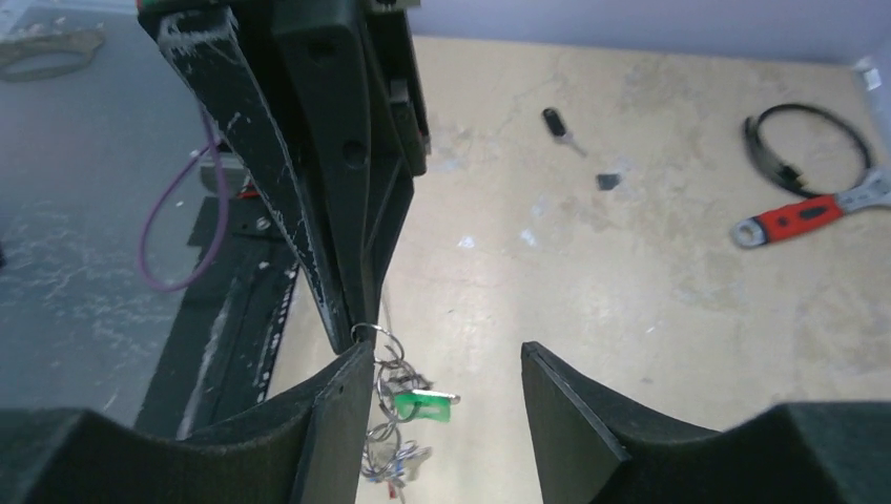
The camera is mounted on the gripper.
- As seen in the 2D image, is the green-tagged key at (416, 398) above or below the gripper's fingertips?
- The green-tagged key at (416, 398) appears below the gripper's fingertips in the 2D image.
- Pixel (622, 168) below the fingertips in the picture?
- No.
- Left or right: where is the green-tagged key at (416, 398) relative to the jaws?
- Looks like left.
